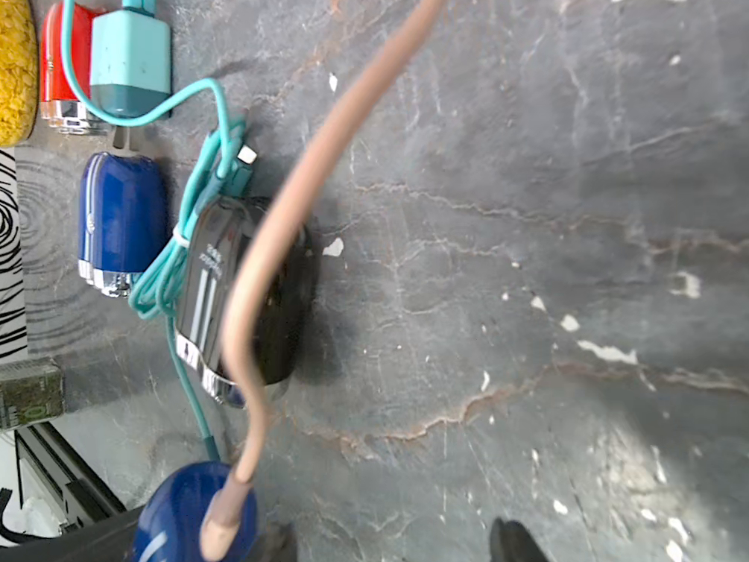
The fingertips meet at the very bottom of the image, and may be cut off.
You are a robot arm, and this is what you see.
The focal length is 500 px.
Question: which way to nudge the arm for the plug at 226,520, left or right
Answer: Left, that's it.

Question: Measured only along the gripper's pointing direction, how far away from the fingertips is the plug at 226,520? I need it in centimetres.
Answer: 1.9 centimetres or so.

